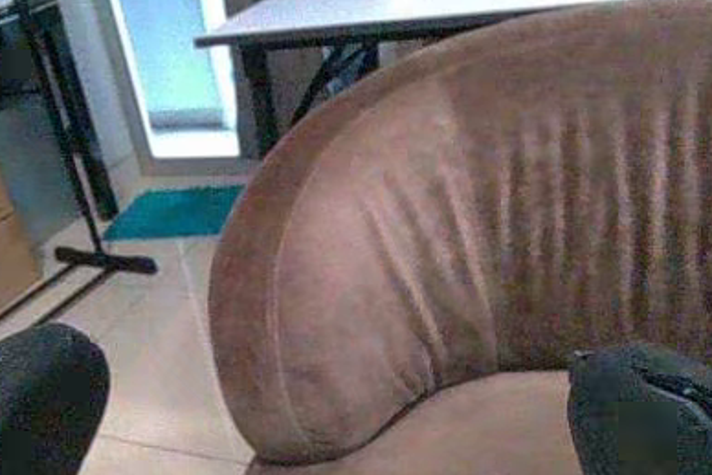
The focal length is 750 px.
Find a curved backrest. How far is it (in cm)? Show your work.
Pixel: (553, 186)
Endpoints: (518, 20), (552, 367)
Span in pixels = sqrt((552 - 518)**2 + (367 - 20)**2) = 349 px
Real span ~ 38.4 cm
Distance = focal length * real span / span in pixels = 750 * 38.4 / 349 = 82.5 cm
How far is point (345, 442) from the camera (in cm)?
76.5
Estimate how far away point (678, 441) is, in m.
0.074
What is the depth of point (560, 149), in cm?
76.6
